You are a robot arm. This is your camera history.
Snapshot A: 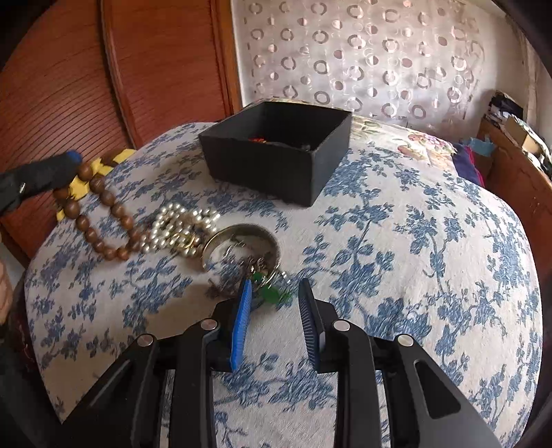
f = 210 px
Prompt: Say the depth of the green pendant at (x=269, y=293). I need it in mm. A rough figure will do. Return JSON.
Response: {"value_mm": 127}

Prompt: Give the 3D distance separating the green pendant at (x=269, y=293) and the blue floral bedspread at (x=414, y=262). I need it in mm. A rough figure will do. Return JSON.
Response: {"value_mm": 116}

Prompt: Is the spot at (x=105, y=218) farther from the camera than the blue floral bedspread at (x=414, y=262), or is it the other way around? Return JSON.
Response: {"value": "spot at (x=105, y=218)"}

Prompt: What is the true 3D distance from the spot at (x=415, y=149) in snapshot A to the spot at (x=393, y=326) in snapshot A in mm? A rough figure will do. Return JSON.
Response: {"value_mm": 1086}

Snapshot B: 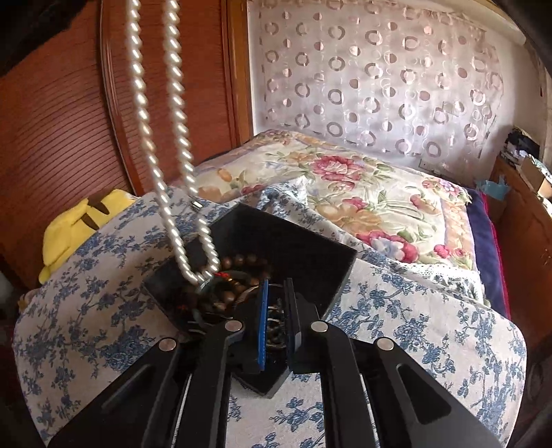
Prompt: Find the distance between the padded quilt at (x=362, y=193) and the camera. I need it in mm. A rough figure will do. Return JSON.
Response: {"value_mm": 833}

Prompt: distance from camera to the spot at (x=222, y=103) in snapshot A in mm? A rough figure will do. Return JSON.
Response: {"value_mm": 1164}

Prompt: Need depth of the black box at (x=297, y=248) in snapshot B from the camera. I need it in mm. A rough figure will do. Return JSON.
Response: {"value_mm": 191}

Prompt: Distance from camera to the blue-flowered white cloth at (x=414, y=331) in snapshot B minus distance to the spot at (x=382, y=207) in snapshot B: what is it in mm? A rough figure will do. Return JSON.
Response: {"value_mm": -601}

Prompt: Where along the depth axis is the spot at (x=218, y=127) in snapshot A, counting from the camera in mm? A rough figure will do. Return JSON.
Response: {"value_mm": 211}

